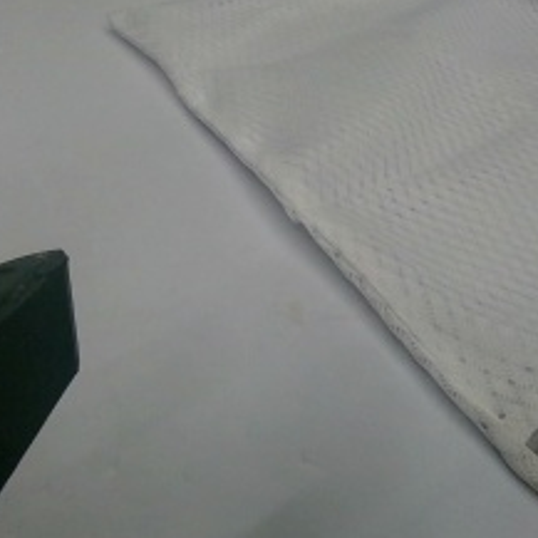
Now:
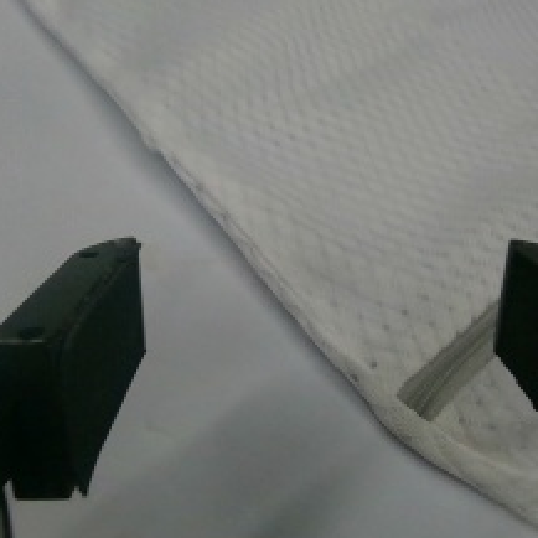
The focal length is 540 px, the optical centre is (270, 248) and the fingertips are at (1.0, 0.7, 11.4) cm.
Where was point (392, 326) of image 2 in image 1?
[518, 382]
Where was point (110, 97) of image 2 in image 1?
[257, 177]
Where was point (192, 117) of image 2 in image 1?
[327, 193]
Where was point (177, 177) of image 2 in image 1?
[317, 244]
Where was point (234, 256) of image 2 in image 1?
[369, 314]
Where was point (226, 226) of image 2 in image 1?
[362, 288]
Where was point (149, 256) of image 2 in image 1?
[294, 312]
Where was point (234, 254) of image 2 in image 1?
[369, 312]
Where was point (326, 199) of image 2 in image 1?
[449, 265]
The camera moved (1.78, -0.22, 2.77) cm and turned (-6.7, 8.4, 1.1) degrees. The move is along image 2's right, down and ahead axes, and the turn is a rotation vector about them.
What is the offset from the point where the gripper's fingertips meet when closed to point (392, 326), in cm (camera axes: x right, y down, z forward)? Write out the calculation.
In image 1: (518, 382)
Lens distortion: small
With the camera's turn undone = (518, 382) rotated by (6.7, -8.4, -1.1) degrees = (425, 308)
Disparity in x = 425 - 392 = 33 px
Pixels from centre = 425 - 270 = 155 px
Depth = (focal length × move right - pixels from centre × move ahead) / disparity = (540 × 1.78 - 155 × 2.77) / 33 = (961.2 - 429.35) / 33 = 531.85 / 33 = 16.1 cm
Right of the camera = (x - centre x) × depth / focal length = (392 - 270) × 16.1 / 540 = 3.6 cm
Down from the camera = (y - centre y) × depth / focal length = (326 - 248) × 16.1 / 540 = 2.3 cm
From the fingertips = (right, down, depth) - fingertips = (3.6, 2.3, 16.1) - (1.0, 0.7, 11.4) = (2.6, 1.6, 4.7) cm
Between the fingers? no
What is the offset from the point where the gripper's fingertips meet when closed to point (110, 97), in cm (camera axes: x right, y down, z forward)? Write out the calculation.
In image 1: (257, 177)
Lens distortion: small
With the camera's turn undone = (257, 177) rotated by (6.7, -8.4, -1.1) degrees = (174, 111)
Disparity in x = 174 - 110 = 64 px
Pixels from centre = 174 - 270 = -96 px
Depth = (focal length × move right - pixels from centre × move ahead) / disparity = (540 × 1.78 - (-96) × 2.77) / 64 = (961.2 - (-265.92)) / 64 = 1227.12 / 64 = 19.2 cm
Right of the camera = (x - centre x) × depth / focal length = (110 - 270) × 19.2 / 540 = -5.7 cm
Down from the camera = (y - centre y) × depth / focal length = (97 - 248) × 19.2 / 540 = -5.4 cm
From the fingertips = (right, down, depth) - fingertips = (-5.7, -5.4, 19.2) - (1.0, 0.7, 11.4) = (-6.7, -6.1, 7.8) cm
Between the fingers? no
